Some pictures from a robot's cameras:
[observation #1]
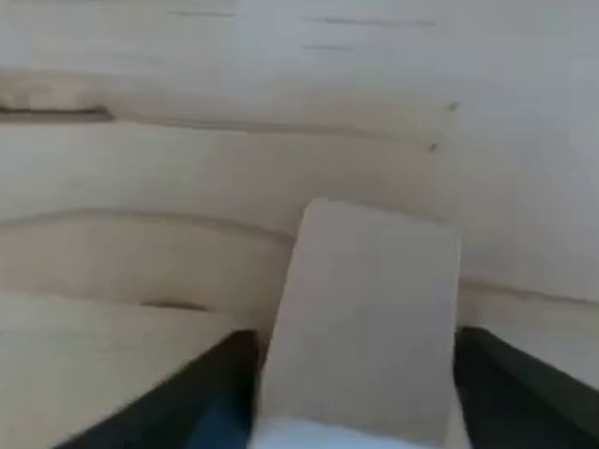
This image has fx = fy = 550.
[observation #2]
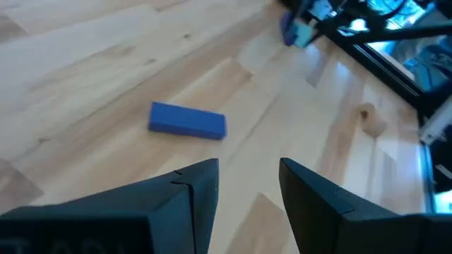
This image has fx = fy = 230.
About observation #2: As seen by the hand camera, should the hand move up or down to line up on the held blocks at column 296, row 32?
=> up
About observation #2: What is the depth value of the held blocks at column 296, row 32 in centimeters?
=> 40.0
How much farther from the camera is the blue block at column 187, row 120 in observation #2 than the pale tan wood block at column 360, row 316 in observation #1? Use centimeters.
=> 13.5
